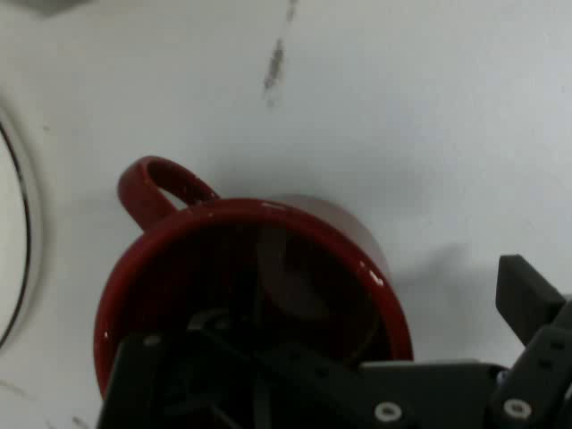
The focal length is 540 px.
i need the depth for pixel (406, 192)
~22.9 cm.
How far is pixel (469, 247) from me, looking through this camera?
~22.7 cm.
Tell me the distance from the viewpoint to pixel (287, 164).
~23.6 cm.
Quick sanity check: pixel (283, 148) more than 10 cm out from the camera? Return a boolean.
True
